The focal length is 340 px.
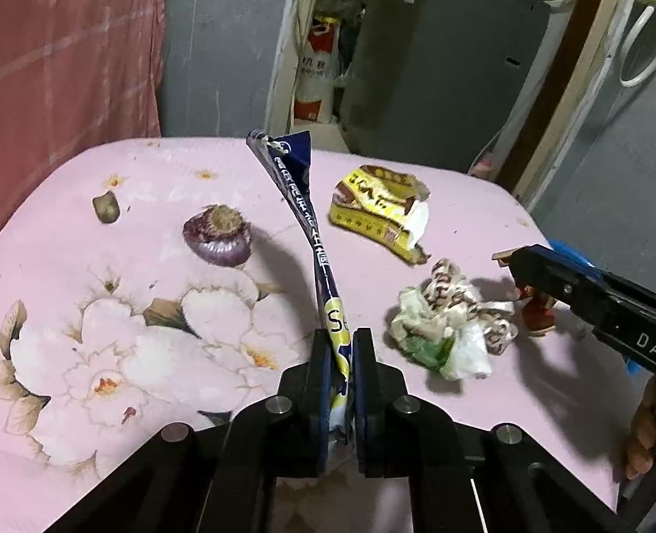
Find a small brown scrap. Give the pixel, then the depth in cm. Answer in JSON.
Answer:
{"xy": [106, 207], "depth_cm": 17.3}

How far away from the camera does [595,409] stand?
0.478 feet

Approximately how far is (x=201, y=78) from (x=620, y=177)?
3.330 ft

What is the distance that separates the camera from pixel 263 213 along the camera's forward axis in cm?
21.9

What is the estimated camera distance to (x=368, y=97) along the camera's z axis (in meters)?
1.137

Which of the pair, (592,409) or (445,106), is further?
(445,106)

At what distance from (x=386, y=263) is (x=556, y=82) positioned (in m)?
0.881

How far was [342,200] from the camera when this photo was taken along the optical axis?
0.710 ft

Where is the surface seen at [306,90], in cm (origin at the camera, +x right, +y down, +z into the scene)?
(-10.1, -80.3, 138.5)

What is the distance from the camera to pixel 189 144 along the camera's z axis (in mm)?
247

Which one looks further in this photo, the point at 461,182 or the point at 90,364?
the point at 461,182

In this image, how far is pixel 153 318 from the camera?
5.63 inches

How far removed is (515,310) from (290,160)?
170mm

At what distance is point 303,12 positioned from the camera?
46.3cm

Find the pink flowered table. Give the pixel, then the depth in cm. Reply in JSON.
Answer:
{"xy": [63, 294], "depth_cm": 13.3}

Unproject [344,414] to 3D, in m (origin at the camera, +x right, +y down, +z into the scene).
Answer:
(0.005, 0.045, 0.095)

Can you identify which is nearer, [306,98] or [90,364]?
[90,364]

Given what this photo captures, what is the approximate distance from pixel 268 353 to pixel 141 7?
0.450 m

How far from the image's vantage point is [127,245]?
169 mm

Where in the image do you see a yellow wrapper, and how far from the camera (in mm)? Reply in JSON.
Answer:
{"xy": [379, 213], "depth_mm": 217}

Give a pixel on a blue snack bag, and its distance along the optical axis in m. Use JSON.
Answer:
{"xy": [305, 213], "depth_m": 0.132}

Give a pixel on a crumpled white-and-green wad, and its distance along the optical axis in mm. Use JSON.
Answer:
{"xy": [445, 322], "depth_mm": 148}
